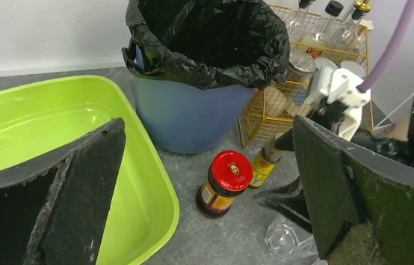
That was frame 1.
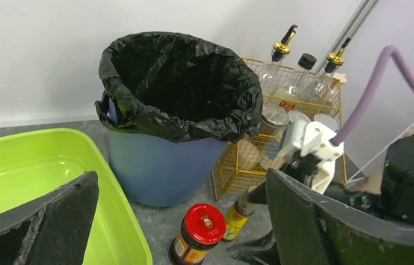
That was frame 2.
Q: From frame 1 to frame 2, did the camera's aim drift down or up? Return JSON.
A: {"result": "up"}
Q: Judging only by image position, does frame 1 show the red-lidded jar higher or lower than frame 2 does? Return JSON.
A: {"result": "higher"}
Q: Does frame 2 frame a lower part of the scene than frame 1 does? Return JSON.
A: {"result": "no"}
